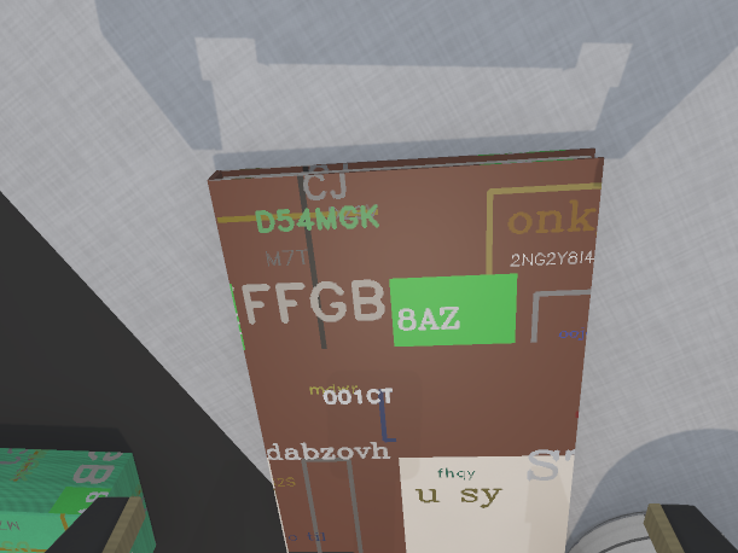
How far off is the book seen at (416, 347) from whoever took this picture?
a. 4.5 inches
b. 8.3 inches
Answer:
b
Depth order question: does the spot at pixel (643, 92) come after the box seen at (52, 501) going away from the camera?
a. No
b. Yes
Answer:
a
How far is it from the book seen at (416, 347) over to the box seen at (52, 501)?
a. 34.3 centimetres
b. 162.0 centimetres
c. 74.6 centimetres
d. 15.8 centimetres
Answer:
d
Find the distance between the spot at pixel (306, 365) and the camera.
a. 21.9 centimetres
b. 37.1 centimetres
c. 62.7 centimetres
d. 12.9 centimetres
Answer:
a
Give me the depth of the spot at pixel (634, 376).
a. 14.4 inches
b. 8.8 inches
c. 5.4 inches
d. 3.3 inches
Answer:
b
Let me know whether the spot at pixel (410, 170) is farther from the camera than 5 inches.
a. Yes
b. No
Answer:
a
